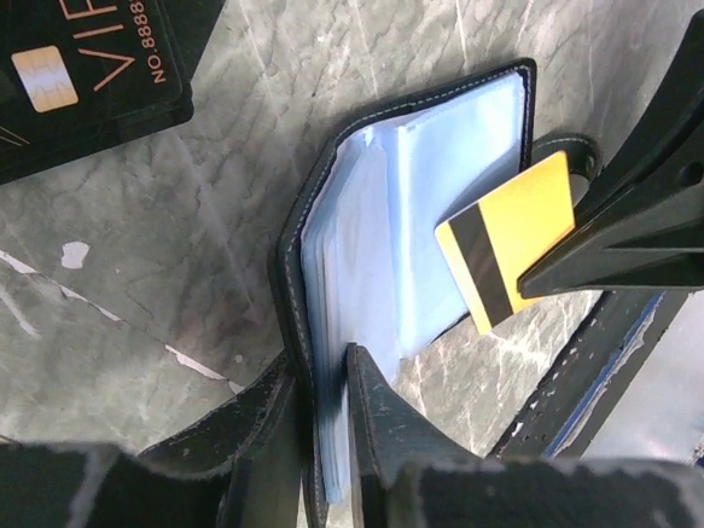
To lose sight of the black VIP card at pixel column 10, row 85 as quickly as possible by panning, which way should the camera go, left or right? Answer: right
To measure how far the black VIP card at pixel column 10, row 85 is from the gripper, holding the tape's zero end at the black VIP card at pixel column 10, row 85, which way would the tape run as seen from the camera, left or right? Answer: right
